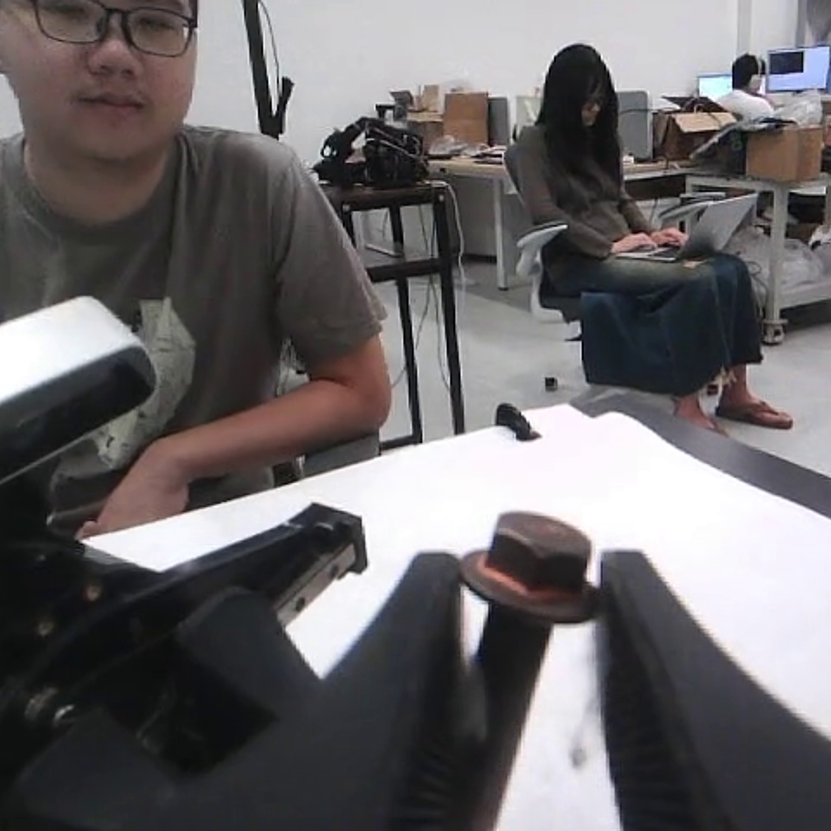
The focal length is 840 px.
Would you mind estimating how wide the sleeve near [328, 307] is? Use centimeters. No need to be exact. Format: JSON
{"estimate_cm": 8}
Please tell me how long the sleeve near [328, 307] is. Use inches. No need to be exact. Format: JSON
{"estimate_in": 6}
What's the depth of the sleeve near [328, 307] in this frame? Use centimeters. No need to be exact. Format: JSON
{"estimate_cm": 77}
